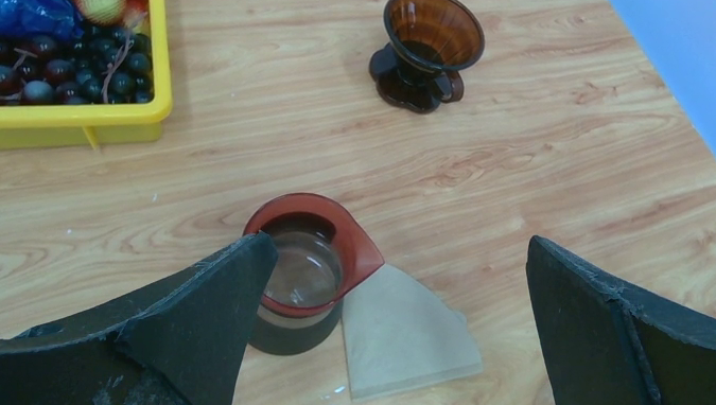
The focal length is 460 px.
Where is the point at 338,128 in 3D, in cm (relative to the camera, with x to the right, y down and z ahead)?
(-1.8, -7.5, 46.7)

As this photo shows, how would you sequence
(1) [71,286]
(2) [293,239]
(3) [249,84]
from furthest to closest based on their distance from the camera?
(3) [249,84] → (1) [71,286] → (2) [293,239]

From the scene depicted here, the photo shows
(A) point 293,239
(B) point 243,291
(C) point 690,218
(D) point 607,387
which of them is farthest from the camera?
(C) point 690,218

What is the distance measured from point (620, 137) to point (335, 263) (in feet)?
1.437

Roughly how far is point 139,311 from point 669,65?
0.830 metres

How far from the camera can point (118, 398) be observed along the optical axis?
7.5 cm

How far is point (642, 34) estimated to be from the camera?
708 mm

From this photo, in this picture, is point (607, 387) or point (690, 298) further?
point (690, 298)

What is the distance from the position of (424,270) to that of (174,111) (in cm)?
27.4

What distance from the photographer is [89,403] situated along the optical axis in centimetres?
6.8

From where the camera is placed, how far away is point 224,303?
0.385 feet

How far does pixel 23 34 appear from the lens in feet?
1.246

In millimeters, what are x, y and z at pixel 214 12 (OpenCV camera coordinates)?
(-151, -202, 495)

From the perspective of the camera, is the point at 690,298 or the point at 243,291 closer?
the point at 243,291

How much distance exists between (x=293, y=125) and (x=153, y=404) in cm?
38.9

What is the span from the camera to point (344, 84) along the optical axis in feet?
1.615

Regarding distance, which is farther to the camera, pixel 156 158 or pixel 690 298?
pixel 690 298

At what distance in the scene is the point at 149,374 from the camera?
8.3cm

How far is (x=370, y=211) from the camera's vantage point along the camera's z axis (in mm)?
437

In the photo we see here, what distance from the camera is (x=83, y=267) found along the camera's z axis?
365 mm

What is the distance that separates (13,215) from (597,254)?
0.531 m

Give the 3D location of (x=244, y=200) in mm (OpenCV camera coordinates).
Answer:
(-99, -2, 415)

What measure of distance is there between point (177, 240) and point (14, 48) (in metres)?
0.196
